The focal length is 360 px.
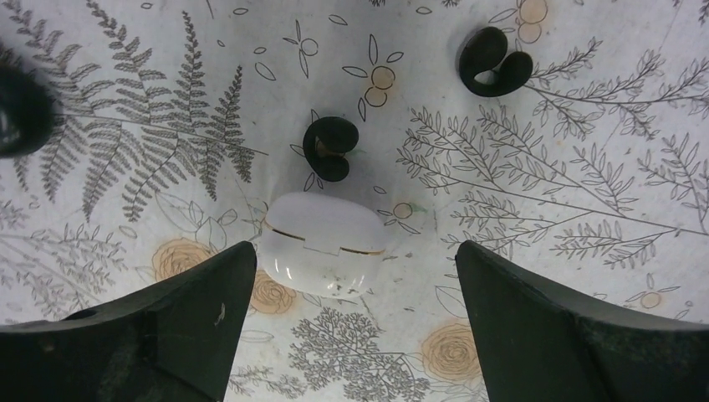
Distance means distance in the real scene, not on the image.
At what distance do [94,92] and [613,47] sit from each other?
0.21 m

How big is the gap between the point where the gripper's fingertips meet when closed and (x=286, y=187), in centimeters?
4.4

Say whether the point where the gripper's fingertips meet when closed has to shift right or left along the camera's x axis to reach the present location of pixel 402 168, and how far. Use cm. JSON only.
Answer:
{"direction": "right", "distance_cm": 2.0}

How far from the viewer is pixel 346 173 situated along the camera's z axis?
0.15 meters

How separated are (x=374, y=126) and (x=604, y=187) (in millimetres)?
105

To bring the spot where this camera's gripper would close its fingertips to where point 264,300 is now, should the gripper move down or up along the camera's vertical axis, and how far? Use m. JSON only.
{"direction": "down", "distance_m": 0.031}

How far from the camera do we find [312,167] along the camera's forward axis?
0.16m

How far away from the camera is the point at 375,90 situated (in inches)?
5.82

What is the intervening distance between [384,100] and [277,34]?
5.0 cm

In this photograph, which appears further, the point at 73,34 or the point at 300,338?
the point at 300,338

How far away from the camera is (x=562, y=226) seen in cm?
16.5

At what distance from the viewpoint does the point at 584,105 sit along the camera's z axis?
0.479ft

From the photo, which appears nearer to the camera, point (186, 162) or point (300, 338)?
point (186, 162)

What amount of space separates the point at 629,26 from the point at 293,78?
13.1cm

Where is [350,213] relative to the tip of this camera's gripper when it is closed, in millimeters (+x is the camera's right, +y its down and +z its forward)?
(-2, -15, 6)

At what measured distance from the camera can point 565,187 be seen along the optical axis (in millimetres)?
159

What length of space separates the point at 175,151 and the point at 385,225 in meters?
0.10

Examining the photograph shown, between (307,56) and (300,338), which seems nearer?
(307,56)

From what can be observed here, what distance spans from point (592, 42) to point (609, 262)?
0.10 metres

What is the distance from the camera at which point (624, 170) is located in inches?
6.09

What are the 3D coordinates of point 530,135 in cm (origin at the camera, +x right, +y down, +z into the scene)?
(7.3, -2.9, 15.1)

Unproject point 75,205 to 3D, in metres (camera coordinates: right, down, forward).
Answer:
(-0.137, 0.000, 0.174)

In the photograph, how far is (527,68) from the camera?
0.438 feet

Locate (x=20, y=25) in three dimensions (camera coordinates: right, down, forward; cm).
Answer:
(-13.7, -7.3, 14.6)

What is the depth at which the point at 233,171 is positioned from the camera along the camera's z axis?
0.537ft

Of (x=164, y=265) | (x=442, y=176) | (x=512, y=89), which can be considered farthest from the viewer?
(x=164, y=265)

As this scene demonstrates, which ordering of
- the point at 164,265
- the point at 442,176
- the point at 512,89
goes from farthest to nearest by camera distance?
the point at 164,265, the point at 442,176, the point at 512,89
